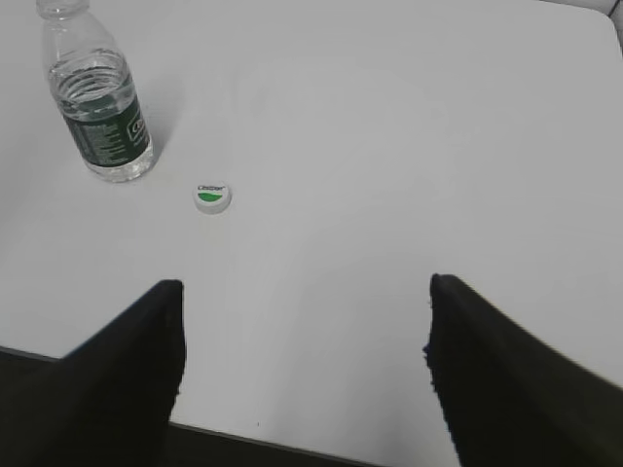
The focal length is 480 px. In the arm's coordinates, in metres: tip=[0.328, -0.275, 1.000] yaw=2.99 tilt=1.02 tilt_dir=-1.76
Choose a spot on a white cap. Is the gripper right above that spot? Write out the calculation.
White cap: at (210, 197)
Going straight down, the gripper lands at: (282, 452)
Error right in the picture: about -0.066 m
Error up in the picture: about 0.197 m
Picture right, in the arm's axes = (cos(yaw), sin(yaw)) = (cos(2.99), sin(2.99)) = (-0.989, 0.151)
Picture up, in the arm's axes = (-sin(yaw), cos(yaw)) = (-0.151, -0.989)
Move = error right * picture right + error up * picture up = -0.066 * (-0.989, 0.151) + 0.197 * (-0.151, -0.989) = (0.036, -0.205) m
Goal = tip + move = (0.328, -0.275) + (0.036, -0.205) = (0.364, -0.480) m
Distance to move = sqrt(0.036^2 + (-0.205)^2) = 0.208 m
Lined up (within 0.02 m)? 0.208 >= 0.02, so no
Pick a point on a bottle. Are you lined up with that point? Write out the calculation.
Bottle: at (90, 77)
Going straight down, the gripper lands at: (282, 452)
Error right in the picture: about -0.145 m
Error up in the picture: about 0.232 m
Picture right, in the arm's axes = (cos(yaw), sin(yaw)) = (cos(2.99), sin(2.99)) = (-0.989, 0.151)
Picture up, in the arm's axes = (-sin(yaw), cos(yaw)) = (-0.151, -0.989)
Move = error right * picture right + error up * picture up = -0.145 * (-0.989, 0.151) + 0.232 * (-0.151, -0.989) = (0.108, -0.251) m
Goal = tip + move = (0.328, -0.275) + (0.108, -0.251) = (0.436, -0.526) m
Distance to move = sqrt(0.108^2 + (-0.251)^2) = 0.273 m
Lined up (within 0.02 m)? 0.273 >= 0.02, so no
